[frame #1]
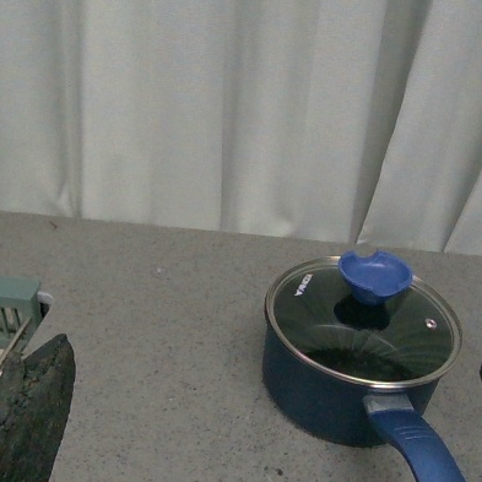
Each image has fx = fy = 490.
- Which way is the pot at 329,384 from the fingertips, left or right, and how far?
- Estimate: 0.068 meters right.
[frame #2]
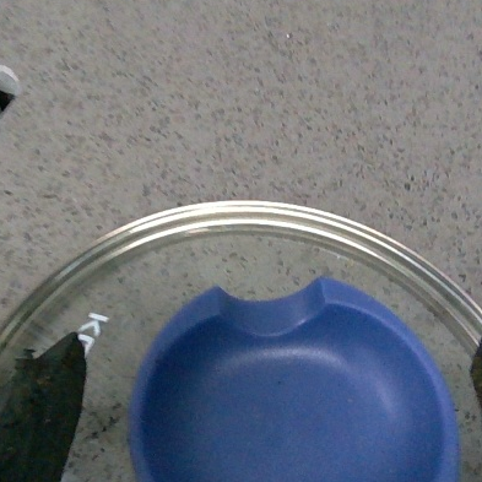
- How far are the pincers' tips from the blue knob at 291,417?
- That's about 0.013 meters.
